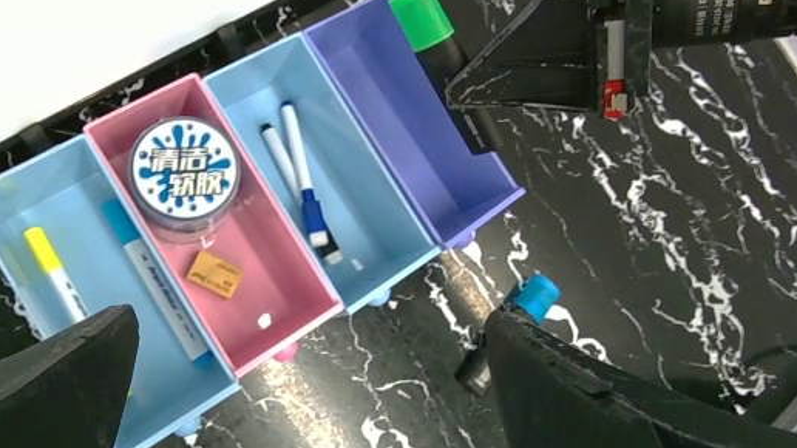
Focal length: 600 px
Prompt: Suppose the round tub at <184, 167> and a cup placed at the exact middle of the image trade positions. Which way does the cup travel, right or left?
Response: left

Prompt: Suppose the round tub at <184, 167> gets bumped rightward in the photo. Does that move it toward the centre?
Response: yes

